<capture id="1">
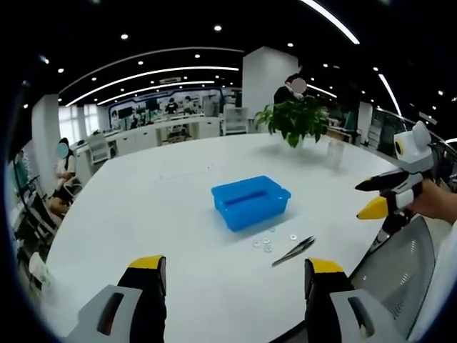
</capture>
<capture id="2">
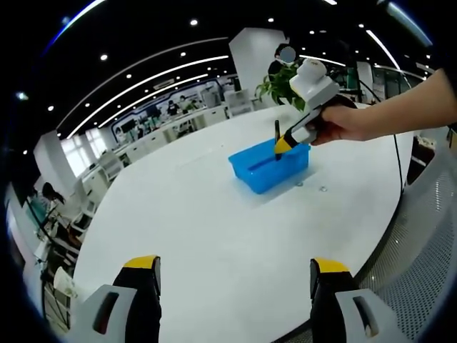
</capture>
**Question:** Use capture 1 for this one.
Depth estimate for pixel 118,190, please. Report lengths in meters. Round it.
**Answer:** 0.46

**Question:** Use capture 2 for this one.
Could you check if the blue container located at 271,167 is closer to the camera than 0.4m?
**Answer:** yep

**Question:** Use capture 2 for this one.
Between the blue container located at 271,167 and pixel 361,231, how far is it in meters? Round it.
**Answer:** 0.20

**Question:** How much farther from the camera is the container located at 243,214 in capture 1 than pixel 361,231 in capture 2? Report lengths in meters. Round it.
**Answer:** 0.14

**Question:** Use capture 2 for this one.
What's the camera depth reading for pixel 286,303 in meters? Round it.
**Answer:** 0.13

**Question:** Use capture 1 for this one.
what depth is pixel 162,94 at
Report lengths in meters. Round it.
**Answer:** 3.94

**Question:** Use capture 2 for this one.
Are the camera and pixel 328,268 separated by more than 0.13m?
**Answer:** nope

